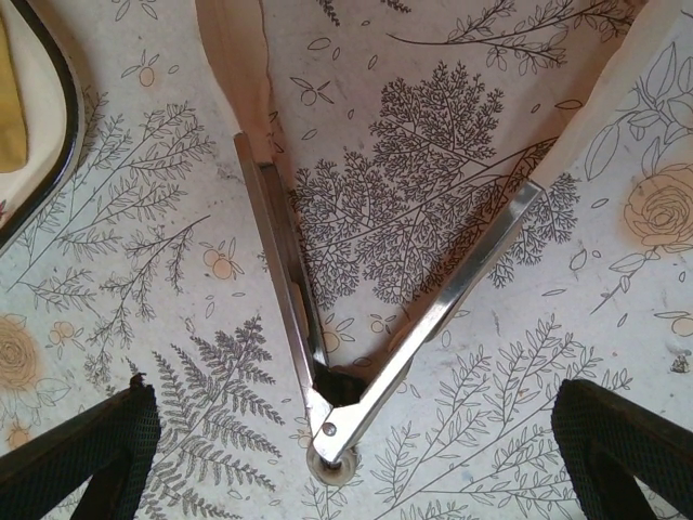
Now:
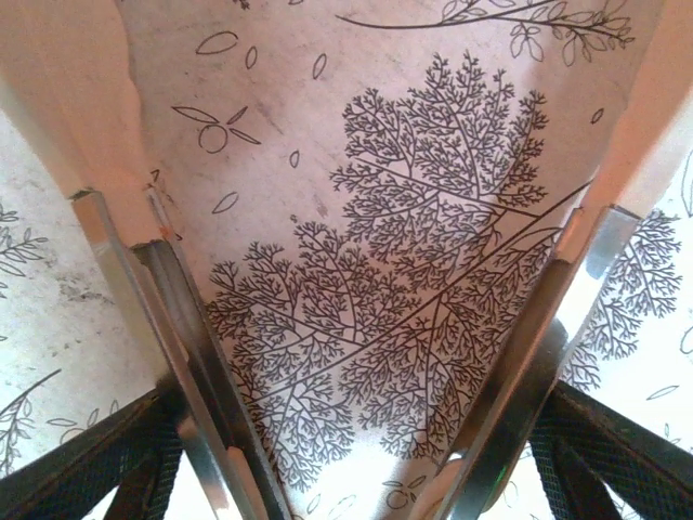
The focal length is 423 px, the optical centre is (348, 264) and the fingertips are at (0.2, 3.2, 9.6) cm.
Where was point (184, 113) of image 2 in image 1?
[295, 81]
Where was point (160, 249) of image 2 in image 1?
[271, 169]
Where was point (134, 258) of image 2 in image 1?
[258, 169]
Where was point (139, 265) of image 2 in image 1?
[260, 174]
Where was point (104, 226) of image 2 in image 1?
[247, 152]
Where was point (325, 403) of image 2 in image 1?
[345, 259]
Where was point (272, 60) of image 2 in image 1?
[347, 56]
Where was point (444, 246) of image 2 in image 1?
[428, 176]
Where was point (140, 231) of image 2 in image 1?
[262, 156]
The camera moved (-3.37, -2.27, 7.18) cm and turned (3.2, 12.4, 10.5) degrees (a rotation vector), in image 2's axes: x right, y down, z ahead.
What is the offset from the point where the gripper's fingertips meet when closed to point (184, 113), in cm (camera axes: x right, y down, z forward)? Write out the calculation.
Same point in image 1: (295, 81)
Lens distortion: small
With the camera's turn undone = (295, 81) rotated by (-3.2, -12.4, -10.5) degrees = (168, 120)
Disparity in x = 168 - 184 = -16 px
Pixels from centre = 168 - 348 = -180 px
Depth = (focal length * move right - pixels from centre * move ahead) / disparity = (423 * (-3.37) - (-180) * 7.18) / (-16) = (-1425.51 - (-1292.4)) / (-16) = -133.11 / (-16) = 8.3 cm
Right of the camera = (x - centre x) * depth / focal length = (184 - 348) * 8.3 / 423 = -3.2 cm
Down from the camera = (y - centre y) * depth / focal length = (113 - 264) * 8.3 / 423 = -3.0 cm
From the fingertips = (right, down, depth) - fingertips = (-3.2, -3.0, 8.3) - (0.2, 3.2, 9.6) = (-3.4, -6.2, -1.3) cm
If I closed now, would that point be between the fingertips? no
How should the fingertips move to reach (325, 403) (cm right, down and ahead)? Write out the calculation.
Same point in image 1: (345, 259)
Lens distortion: small
With the camera's turn undone = (345, 259) rotated by (-3.2, -12.4, -10.5) degrees = (254, 292)
Disparity in y = 292 - 403 = -111 px
Pixels from centre = 292 - 264 = 28 px
Depth = (focal length * move down - pixels from centre * move ahead) / disparity = (423 * (-2.27) - 28 * 7.18) / (-111) = (-960.21 - 201.04) / (-111) = -1161.25 / (-111) = 10.5 cm
Right of the camera = (x - centre x) * depth / focal length = (325 - 348) * 10.5 / 423 = -0.6 cm
Down from the camera = (y - centre y) * depth / focal length = (403 - 264) * 10.5 / 423 = 3.5 cm
From the fingertips = (right, down, depth) - fingertips = (-0.6, 3.5, 10.5) - (0.2, 3.2, 9.6) = (-0.8, 0.3, 0.9) cm
If I closed now, would that point be between the fingertips? maybe
